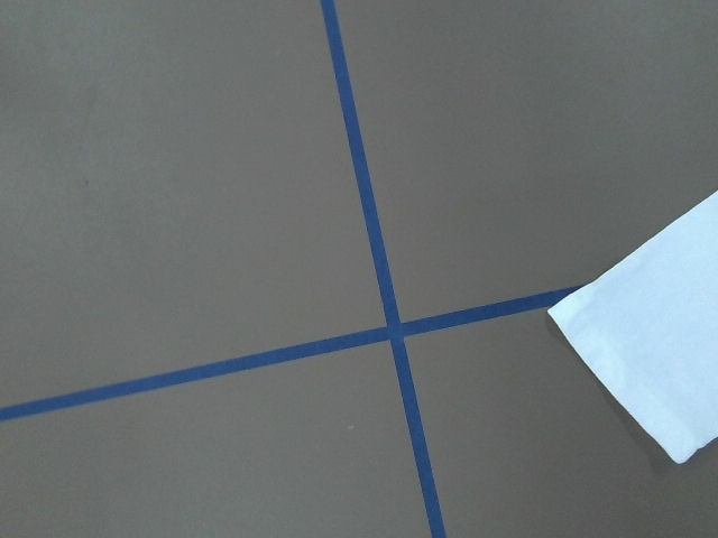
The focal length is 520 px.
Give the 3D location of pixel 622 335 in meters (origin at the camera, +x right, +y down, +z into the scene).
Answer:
(0.180, 0.044, 0.358)

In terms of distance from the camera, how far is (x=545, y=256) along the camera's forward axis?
14.39 inches

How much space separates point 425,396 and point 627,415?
13.7 cm

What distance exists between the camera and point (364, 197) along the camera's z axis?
379 millimetres

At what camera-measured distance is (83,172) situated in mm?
399

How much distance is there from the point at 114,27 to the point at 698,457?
1.727 feet

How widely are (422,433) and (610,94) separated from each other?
0.273 m

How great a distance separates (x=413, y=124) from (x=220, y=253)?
0.170m

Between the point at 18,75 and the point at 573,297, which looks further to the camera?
the point at 18,75

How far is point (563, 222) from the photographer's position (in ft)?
1.199

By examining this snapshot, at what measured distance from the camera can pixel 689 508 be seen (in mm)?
350

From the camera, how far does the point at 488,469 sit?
36.2 centimetres

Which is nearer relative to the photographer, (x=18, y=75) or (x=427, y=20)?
(x=427, y=20)

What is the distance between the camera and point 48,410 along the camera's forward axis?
0.392 m

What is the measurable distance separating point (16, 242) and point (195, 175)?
151mm

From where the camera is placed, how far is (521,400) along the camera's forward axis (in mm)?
362

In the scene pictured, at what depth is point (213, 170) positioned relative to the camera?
15.35 inches

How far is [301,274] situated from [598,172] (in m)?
0.222

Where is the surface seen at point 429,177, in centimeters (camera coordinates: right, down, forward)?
(5.0, -6.8, 37.5)

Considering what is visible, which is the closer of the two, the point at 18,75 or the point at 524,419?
the point at 524,419

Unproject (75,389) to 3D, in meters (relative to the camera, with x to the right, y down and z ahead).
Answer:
(-0.213, 0.088, 0.391)
